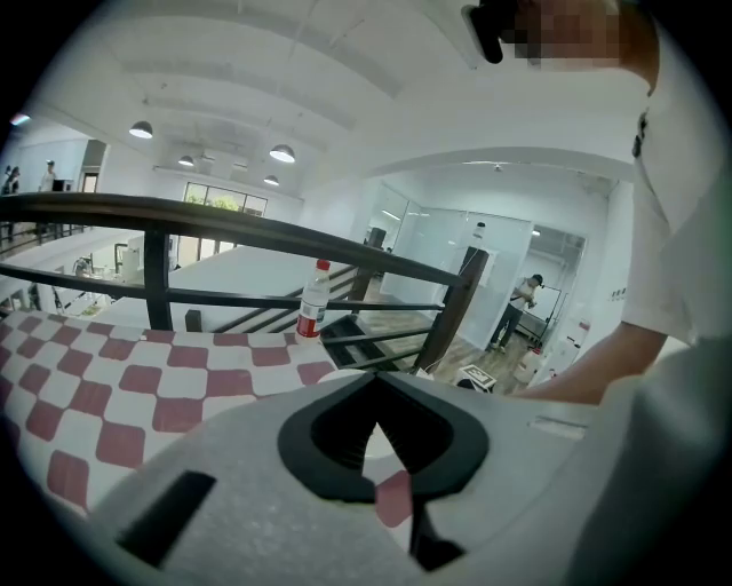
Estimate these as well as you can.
Between the spot at (x=502, y=205) and the bottle @ (x=311, y=301), the one that lies farther from the camera is the spot at (x=502, y=205).
In this photo, of the black railing @ (x=228, y=228) and the spot at (x=518, y=200), the one closer to the camera is the black railing @ (x=228, y=228).
The distance from the camera to the spot at (x=365, y=140) is two hundred fifty-eight centimetres.
The camera sees the spot at (x=422, y=200) at a depth of four hundred eleven centimetres.
From the viewpoint of this photo, the spot at (x=455, y=331) is one hundred forty-nine centimetres away.
The camera's distance to the spot at (x=479, y=214) comes out to three hundred ten centimetres.
Taking depth into account, the bottle @ (x=311, y=301) and the black railing @ (x=228, y=228) are twenty-eight centimetres apart.
In camera coordinates, the spot at (x=268, y=203) has a depth of five hundred one centimetres.
